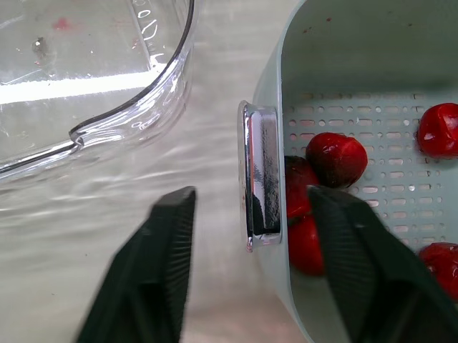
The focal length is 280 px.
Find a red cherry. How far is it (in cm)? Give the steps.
Position in the image: (336, 156)
Edges: (323, 133), (353, 182)
Size in pixels = √((353 − 323)² + (182 − 133)²) = 57 px
True size ≈ 3.2 cm
Depth = focal length × true size ÷ size in pixels = 280 × 3.2 ÷ 57 = 15.7 cm
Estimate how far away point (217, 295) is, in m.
0.14
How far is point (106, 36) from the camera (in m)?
0.15
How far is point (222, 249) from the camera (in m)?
0.15
